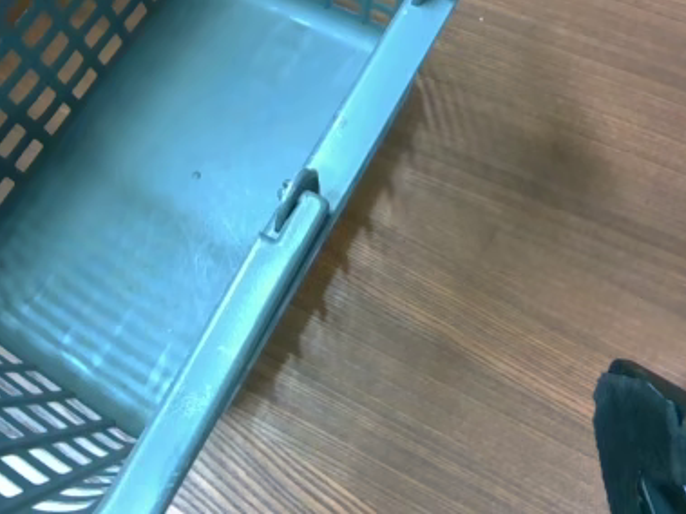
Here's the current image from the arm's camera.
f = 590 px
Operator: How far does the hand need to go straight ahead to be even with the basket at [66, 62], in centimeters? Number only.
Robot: 37.6
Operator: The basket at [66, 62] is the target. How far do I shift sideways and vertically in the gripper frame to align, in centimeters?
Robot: left by 17.4 and down by 3.8
